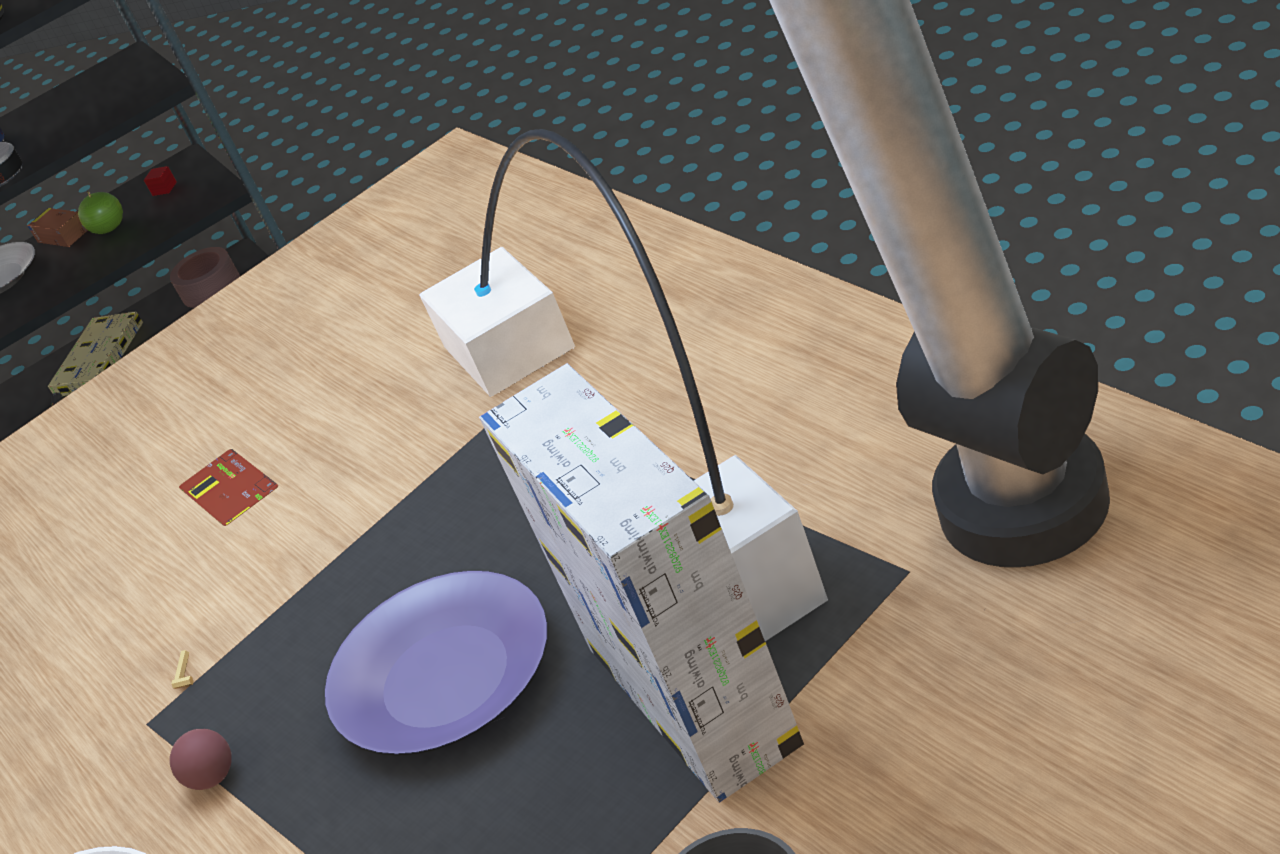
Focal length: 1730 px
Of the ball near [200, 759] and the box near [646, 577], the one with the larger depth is the ball.
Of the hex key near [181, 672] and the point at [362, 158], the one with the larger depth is the point at [362, 158].
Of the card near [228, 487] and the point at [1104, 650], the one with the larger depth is the card near [228, 487].
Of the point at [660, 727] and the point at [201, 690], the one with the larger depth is the point at [201, 690].
